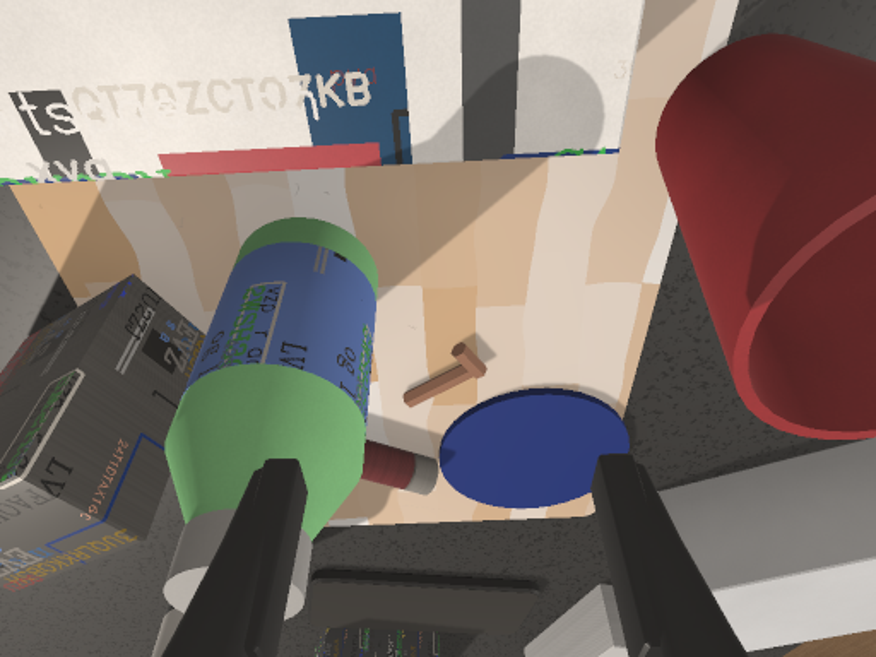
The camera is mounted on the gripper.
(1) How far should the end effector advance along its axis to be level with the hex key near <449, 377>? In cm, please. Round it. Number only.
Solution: 11
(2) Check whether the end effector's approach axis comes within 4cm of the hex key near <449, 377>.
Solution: No.
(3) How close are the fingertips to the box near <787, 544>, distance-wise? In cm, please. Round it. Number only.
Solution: 24
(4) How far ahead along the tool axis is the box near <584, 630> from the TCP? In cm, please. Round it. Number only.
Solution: 10
